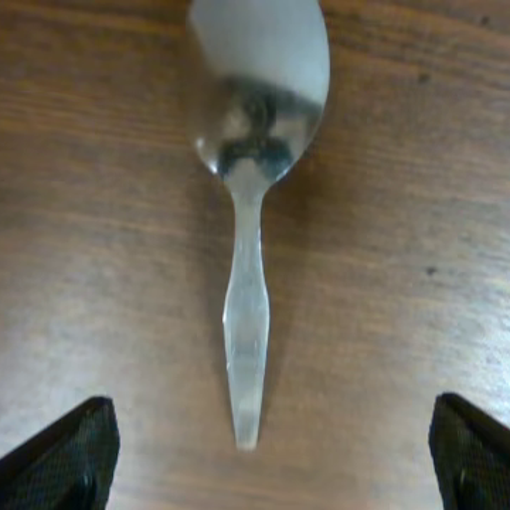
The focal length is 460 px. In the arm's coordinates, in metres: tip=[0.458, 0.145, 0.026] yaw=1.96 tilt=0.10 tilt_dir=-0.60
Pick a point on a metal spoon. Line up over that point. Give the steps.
Metal spoon: at (258, 48)
Spot straight below the gripper: (284, 321)
Error right in the picture ≈ -0.006 m
Error up in the picture ≈ 0.068 m
Picture right, in the arm's axes = (cos(yaw), sin(yaw)) = (cos(1.96), sin(1.96)) = (-0.379, 0.925)
Picture up, in the arm's axes = (-sin(yaw), cos(yaw)) = (-0.925, -0.379)
Move = error right × picture right + error up × picture up = -0.006 × (-0.379, 0.925) + 0.068 × (-0.925, -0.379) = (-0.061, -0.031) m
Target = tip + move = (0.458, 0.145) + (-0.061, -0.031) = (0.397, 0.114) m
Length of the move = √((-0.061)² + (-0.031)²) = 0.068 m
Lined up before the move (within 0.02 m)? 0.068 ≥ 0.02, so no
